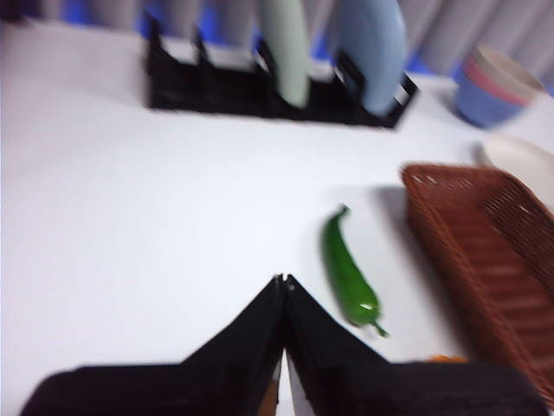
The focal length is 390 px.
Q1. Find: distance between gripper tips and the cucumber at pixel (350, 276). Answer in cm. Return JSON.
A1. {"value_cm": 24.9}

